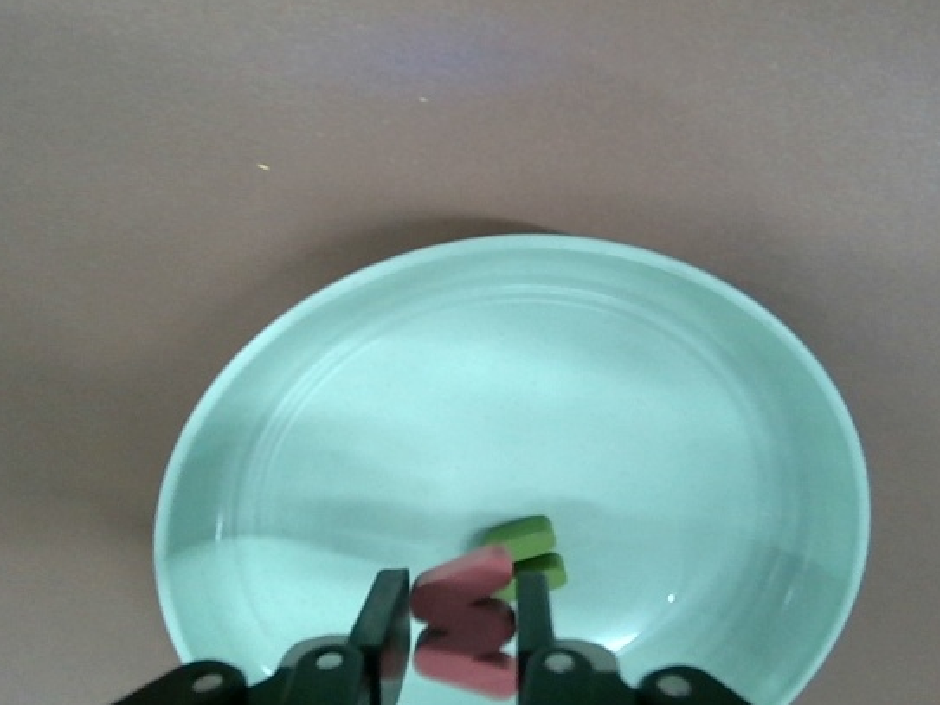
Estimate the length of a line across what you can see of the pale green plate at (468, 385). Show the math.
True size ≈ 18.0 cm
Edges: (179, 441), (867, 489)
Size in the image = √((867 − 179)² + (489 − 441)²) = 690 px
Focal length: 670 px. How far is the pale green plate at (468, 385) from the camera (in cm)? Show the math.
Distance = focal length × true size / size in the image = 670 × 18.0 / 690 = 17.5 cm
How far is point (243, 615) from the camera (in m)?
0.199
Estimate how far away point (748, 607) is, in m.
0.215
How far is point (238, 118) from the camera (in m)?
0.165
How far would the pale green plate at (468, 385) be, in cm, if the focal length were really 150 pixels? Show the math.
Distance = focal length × true size / size in the image = 150 × 18.0 / 690 = 3.9 cm
